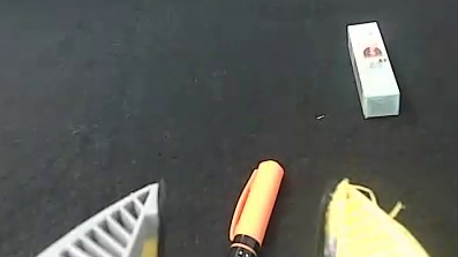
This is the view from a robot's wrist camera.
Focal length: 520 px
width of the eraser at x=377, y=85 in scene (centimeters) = 1.8
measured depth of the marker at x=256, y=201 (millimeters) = 231
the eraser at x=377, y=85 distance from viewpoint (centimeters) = 25.6
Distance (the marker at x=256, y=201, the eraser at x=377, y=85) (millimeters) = 84
